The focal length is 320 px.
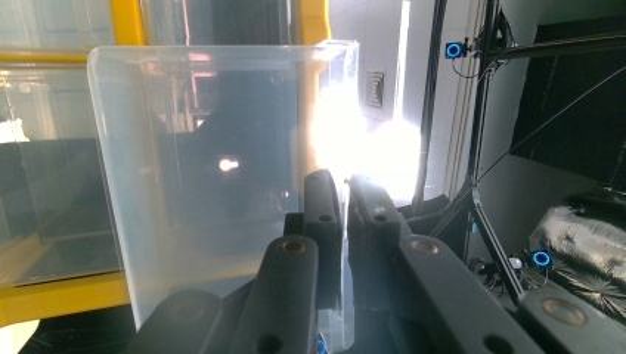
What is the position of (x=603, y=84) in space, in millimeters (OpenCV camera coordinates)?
(1710, -539, 1876)

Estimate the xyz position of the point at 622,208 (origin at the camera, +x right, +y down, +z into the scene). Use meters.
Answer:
(1.799, 0.188, 1.852)

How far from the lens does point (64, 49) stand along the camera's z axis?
0.512 feet

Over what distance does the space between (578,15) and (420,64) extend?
3.104 feet

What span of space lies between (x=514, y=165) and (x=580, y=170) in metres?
0.387

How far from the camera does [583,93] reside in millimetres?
1897

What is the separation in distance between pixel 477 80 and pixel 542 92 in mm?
1051

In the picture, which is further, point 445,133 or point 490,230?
point 445,133

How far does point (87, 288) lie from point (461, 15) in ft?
6.331

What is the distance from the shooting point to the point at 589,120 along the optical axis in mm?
1940

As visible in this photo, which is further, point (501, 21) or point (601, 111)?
point (601, 111)

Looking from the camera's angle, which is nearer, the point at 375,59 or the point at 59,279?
the point at 59,279

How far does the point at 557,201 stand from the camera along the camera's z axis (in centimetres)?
213.9

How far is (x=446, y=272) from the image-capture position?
2.49 inches

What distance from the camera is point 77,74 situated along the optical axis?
0.527 ft

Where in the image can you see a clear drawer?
(220, 170)

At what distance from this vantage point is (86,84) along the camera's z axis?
0.163 metres

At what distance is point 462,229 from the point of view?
1.490 meters
